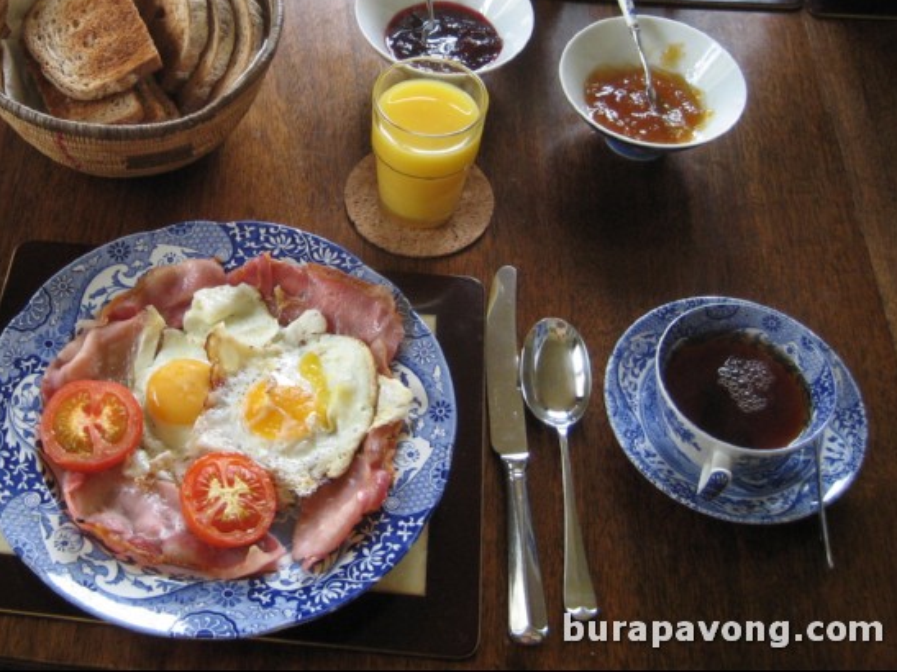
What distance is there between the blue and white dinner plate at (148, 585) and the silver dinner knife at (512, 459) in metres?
approximately 0.208 metres

